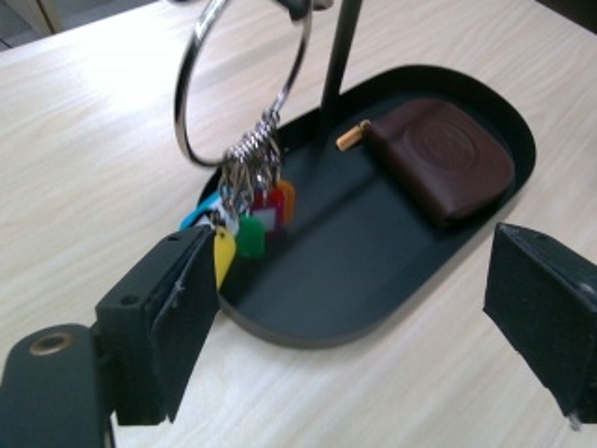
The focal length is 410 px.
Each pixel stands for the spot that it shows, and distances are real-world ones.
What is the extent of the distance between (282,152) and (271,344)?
0.153 m

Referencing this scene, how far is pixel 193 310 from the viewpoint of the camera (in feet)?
0.281

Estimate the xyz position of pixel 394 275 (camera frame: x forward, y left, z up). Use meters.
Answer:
(0.282, -0.068, -0.036)

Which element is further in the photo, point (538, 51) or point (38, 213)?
point (538, 51)

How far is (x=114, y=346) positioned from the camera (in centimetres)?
6.8

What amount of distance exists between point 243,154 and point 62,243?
0.157m

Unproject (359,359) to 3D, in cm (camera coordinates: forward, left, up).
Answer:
(25.1, -3.8, -8.4)

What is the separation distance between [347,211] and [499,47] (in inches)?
11.56

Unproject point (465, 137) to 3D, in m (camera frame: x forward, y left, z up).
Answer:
(0.318, -0.134, 0.069)

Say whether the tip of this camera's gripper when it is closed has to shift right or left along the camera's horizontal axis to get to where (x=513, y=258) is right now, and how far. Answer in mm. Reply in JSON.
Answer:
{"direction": "right", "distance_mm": 34}

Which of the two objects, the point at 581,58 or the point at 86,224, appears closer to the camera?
the point at 86,224

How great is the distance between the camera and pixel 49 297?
0.256 meters

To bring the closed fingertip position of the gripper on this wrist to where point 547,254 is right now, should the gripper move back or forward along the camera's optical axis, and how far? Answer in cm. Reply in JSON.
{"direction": "back", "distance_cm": 3.3}

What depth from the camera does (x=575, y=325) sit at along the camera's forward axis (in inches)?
2.72

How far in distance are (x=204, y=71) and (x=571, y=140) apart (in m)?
0.350

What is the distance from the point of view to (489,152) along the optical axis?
31.3 cm

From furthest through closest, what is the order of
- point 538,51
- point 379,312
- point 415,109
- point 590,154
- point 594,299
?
point 538,51 → point 590,154 → point 415,109 → point 379,312 → point 594,299

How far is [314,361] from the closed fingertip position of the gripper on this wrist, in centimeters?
15.5

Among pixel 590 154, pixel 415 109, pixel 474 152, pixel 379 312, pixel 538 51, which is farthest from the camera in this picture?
pixel 538 51

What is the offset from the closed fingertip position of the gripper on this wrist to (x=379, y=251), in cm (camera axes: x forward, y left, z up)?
(17.8, -4.5, -1.2)

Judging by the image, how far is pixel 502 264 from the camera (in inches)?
3.61

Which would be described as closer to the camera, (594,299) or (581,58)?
(594,299)

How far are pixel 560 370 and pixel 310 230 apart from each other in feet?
0.741

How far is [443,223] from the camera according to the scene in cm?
29.3

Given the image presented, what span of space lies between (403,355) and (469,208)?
11.5 centimetres

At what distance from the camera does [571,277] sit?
0.072 metres

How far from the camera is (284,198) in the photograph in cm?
25.5
